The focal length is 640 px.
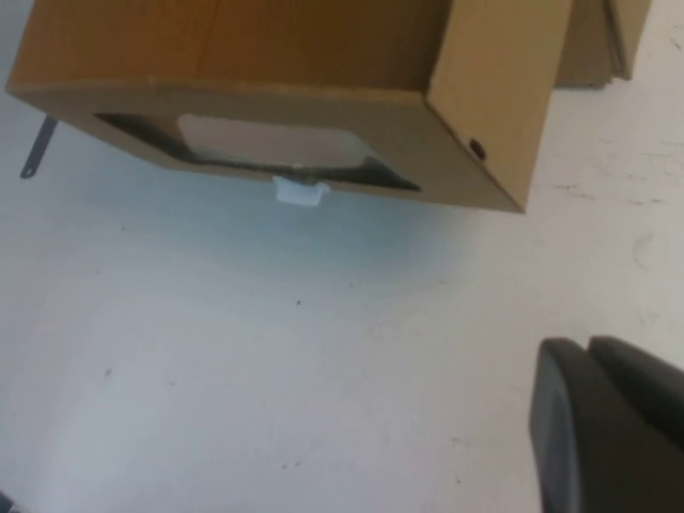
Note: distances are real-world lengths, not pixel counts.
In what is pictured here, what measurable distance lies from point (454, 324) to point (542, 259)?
0.074 m

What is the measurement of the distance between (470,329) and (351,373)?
9.2 centimetres

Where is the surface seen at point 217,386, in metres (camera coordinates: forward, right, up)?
(0.521, -0.093, -0.094)

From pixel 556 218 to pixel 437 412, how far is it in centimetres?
15.7

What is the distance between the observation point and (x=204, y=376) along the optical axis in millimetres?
532

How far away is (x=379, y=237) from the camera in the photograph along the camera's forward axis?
51.2 cm

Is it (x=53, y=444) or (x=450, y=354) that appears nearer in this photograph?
(x=450, y=354)

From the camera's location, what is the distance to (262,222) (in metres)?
0.582

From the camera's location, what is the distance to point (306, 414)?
1.549 ft

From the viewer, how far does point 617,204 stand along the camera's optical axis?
43.4cm

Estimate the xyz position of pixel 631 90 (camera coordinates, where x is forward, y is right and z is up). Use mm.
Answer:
(469, 215, 130)

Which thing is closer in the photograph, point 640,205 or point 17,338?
point 640,205

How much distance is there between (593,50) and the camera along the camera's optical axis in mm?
454

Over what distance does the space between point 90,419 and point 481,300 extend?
356mm

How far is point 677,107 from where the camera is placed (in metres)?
0.446

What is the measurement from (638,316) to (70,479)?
1.512ft

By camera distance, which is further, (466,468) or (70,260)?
(70,260)

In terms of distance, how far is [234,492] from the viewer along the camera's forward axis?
1.545 feet

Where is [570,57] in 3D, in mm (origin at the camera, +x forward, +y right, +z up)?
(469, 171, 154)

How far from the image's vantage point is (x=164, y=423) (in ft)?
1.736

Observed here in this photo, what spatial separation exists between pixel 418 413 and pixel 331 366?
0.079 m

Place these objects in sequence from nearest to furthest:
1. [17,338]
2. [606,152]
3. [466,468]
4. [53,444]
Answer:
[466,468], [606,152], [53,444], [17,338]

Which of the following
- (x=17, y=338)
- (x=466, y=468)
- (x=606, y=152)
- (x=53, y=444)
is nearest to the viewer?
(x=466, y=468)
